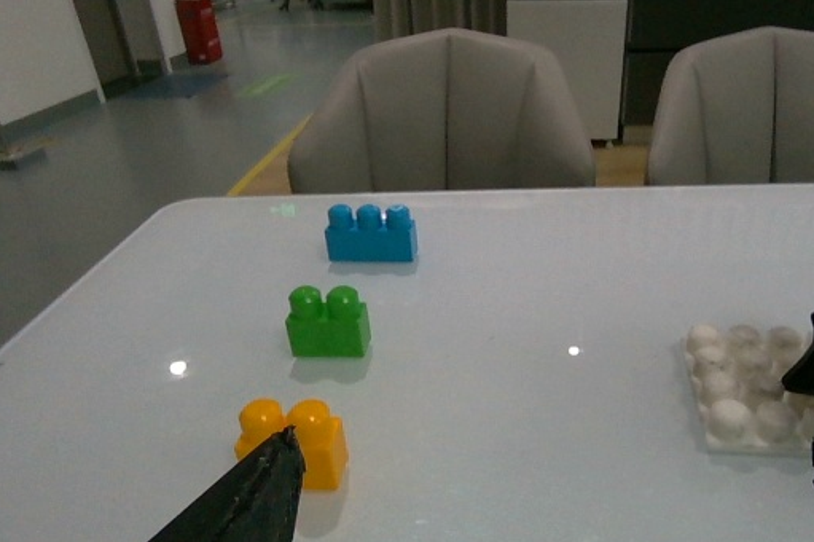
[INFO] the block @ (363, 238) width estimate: 6.3 centimetres
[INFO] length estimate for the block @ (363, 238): 10.1 centimetres
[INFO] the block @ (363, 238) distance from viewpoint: 70.7 centimetres
